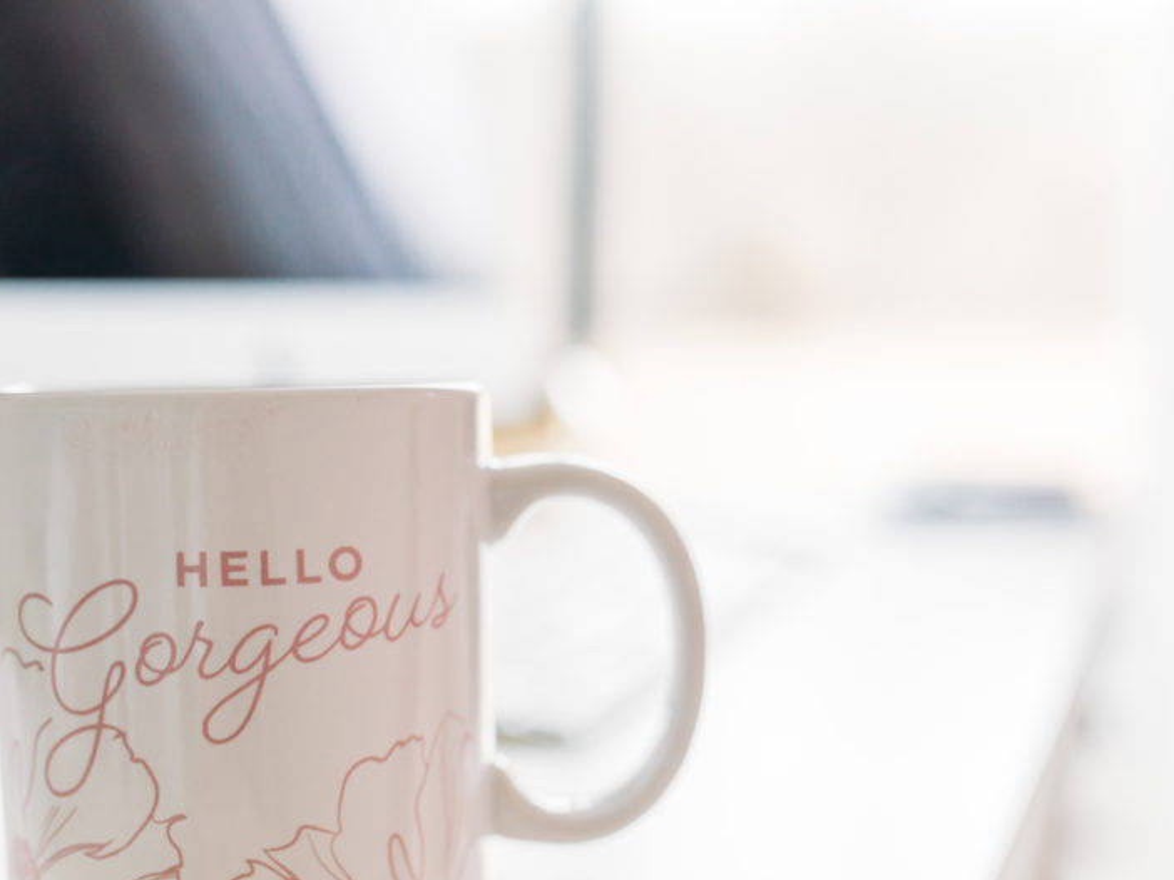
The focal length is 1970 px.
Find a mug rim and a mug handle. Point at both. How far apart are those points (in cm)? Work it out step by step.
Mug rim: at (233, 390), depth ≈ 30.3 cm
Mug handle: at (684, 643), depth ≈ 35.1 cm
Difference across the image ≈ 8.2 cm
Depth difference = 35.1 - 30.3 = 4.8 cm
Straight-line distance = sqrt(difference across the image^2 + depth difference^2) = sqrt(8.2^2 + 4.8^2) = 9.5 cm
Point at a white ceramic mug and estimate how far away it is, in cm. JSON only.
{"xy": [263, 688], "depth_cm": 30.8}
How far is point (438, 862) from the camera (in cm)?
33.1
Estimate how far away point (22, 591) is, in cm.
31.4
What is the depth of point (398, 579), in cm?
32.0
